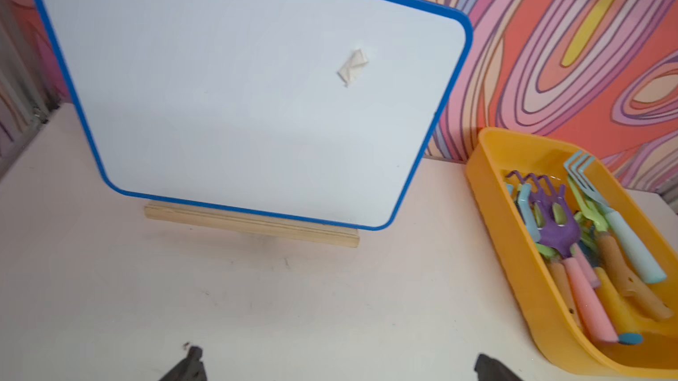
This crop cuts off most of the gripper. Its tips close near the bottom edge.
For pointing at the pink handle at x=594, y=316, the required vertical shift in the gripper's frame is down.
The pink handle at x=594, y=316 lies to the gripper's right.
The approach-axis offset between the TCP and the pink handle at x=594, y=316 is 21.5 cm.
